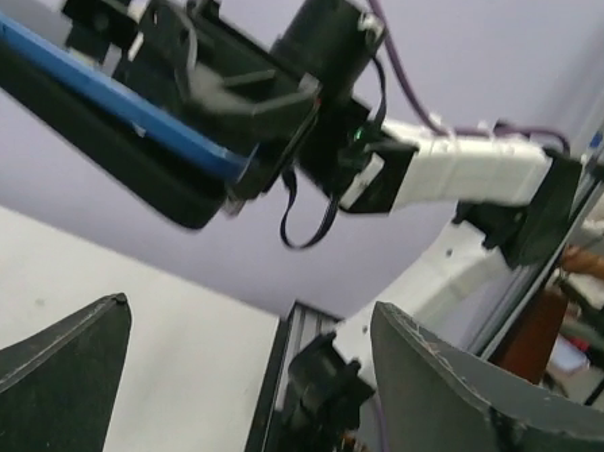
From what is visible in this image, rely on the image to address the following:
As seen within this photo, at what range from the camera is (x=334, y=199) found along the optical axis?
0.374 m

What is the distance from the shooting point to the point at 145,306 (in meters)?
0.741

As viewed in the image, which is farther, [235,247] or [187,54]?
[235,247]

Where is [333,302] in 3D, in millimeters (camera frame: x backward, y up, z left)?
(-906, -132, -52)

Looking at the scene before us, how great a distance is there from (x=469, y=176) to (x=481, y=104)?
388 millimetres

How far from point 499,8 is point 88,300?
0.691 meters

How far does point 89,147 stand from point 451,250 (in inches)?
18.10

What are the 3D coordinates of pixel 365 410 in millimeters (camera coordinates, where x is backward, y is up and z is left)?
(-745, -261, -89)

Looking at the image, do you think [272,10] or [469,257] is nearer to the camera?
[469,257]

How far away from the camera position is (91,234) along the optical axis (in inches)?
34.77

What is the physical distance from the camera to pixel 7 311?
0.629 m

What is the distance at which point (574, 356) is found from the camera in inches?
42.27

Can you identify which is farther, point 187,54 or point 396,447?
point 187,54

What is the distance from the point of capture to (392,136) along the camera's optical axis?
402mm

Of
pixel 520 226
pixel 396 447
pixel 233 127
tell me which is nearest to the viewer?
pixel 396 447

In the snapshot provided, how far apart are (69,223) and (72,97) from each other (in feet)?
2.621

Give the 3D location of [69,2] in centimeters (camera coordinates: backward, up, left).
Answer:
(-27.6, 11.8, 12.3)

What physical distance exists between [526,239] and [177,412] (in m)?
0.421

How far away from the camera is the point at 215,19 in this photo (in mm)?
276

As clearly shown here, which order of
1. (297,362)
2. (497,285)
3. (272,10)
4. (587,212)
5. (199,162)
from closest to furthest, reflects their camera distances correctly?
1. (199,162)
2. (297,362)
3. (587,212)
4. (272,10)
5. (497,285)

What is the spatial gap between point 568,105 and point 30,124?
0.819 meters

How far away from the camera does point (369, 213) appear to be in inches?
15.46

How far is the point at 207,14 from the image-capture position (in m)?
0.273
